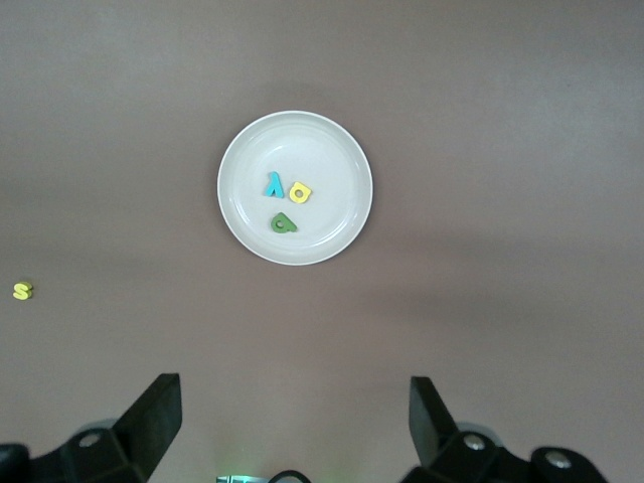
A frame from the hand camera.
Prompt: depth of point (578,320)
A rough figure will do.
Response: 58 cm

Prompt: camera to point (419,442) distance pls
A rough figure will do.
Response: 13 cm

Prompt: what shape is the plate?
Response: round, like a circle

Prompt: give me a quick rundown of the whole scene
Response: A pale plate sits on a plain grey-brown surface with three small colored letters on it: one blue, one yellow and one green. A yellow S lies off by itself to the left. Black gripper fingers show at the bottom corners, with a partly visible teal and black item between them at the bottom edge.

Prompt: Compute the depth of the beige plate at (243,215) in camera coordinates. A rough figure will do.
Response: 52 cm

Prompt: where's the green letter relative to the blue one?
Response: The green letter is just below the blue one in the view.

